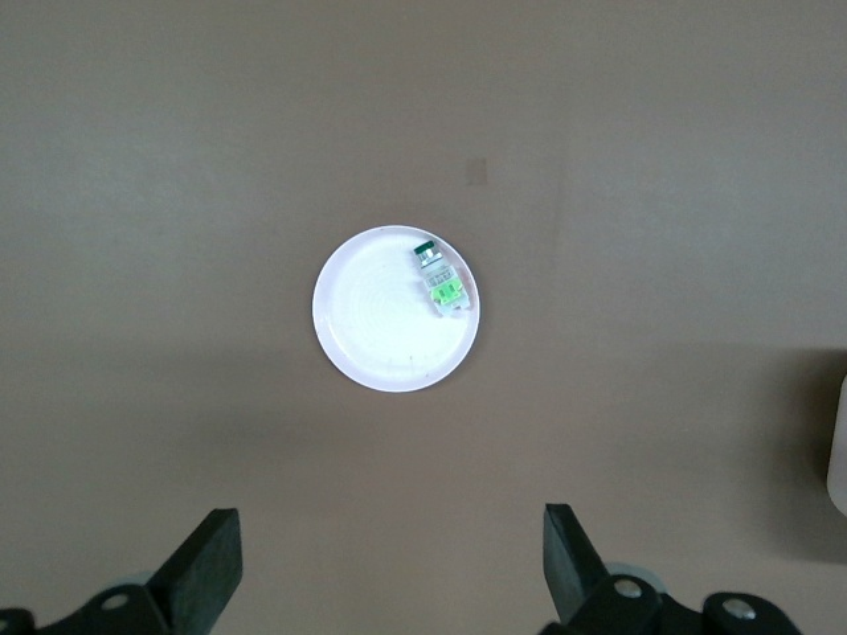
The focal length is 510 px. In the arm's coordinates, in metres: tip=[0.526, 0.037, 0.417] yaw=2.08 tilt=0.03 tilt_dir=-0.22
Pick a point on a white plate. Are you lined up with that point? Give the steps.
White plate: at (380, 330)
Going straight down, the gripper lands at: (427, 336)
Gap right in the image: about -0.053 m
Gap up in the image: about 0.008 m
Image right, in the arm's axes = (cos(yaw), sin(yaw)) = (cos(2.08), sin(2.08)) = (-0.487, 0.873)
Image up, in the arm's axes = (-sin(yaw), cos(yaw)) = (-0.873, -0.487)
Move = gap right * image right + gap up * image up = -0.053 * (-0.487, 0.873) + 0.008 * (-0.873, -0.487) = (0.019, -0.050) m
Goal = tip + move = (0.526, 0.037) + (0.019, -0.050) = (0.545, -0.013) m
Distance to move = sqrt(0.019^2 + (-0.050)^2) = 0.053 m
Lined up (within 0.02 m)? 0.053 >= 0.02, so no
